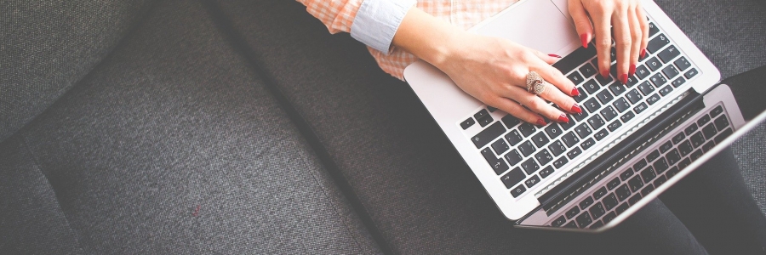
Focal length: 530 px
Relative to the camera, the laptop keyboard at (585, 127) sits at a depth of 63.4 cm.
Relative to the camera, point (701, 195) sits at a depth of 66.4 cm.
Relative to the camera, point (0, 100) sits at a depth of 72.9 cm.
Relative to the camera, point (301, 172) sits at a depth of 76.3 cm.
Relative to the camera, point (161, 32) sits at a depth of 81.8 cm.
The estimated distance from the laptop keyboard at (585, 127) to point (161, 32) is 63.1 cm.
